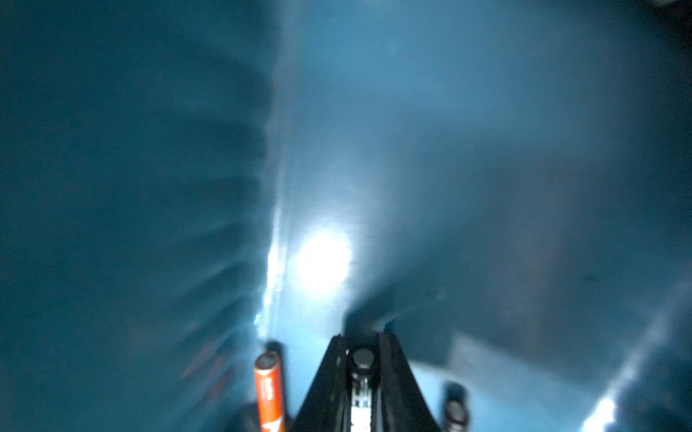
To land the fingertips on the dark battery located at [455, 413], translate the gripper 34 mm right, 17 mm down and 11 mm back.
The side offset from the fingertips to the orange battery located at [269, 389] works out to 37 mm left.
The black battery located at [361, 361] is located 11 mm from the end effector's fingertips.
Along the camera's viewing axis, the orange battery located at [269, 389] is 95 mm out.
